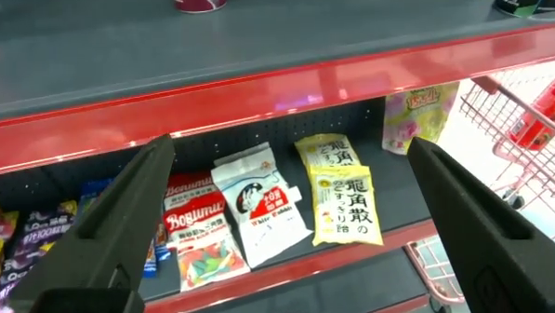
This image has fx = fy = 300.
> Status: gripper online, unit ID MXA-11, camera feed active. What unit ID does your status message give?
MXA-11
> Please tell me whether the spot at (427,116) or the spot at (285,252) is farther from the camera. Tell me briefly.
Farther: the spot at (427,116)
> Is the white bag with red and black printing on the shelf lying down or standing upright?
It is lying down, leaning back on the shelf.
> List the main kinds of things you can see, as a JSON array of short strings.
["snack bags", "store shelf", "shopping cart", "gripper fingers"]
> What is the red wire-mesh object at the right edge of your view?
It is a shopping cart.
> What depth does the camera see the snack bags at (345,206) at? Tell me briefly.
Around 630 mm.
